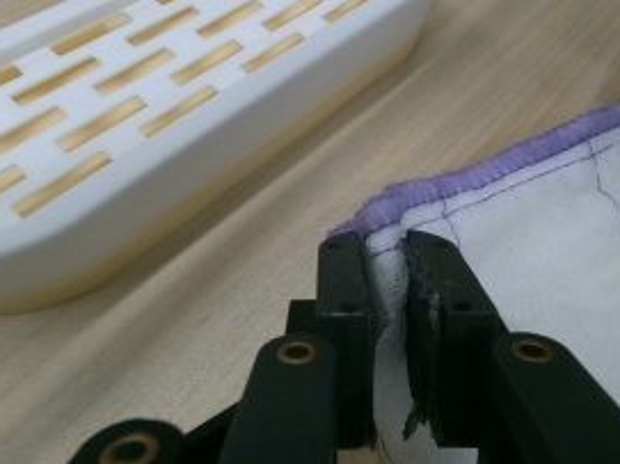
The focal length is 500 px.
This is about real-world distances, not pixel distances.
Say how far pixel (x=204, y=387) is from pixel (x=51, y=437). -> 0.029 m
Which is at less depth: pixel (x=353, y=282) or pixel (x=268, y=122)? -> pixel (x=353, y=282)
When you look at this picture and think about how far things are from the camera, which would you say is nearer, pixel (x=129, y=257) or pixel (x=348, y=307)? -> pixel (x=348, y=307)
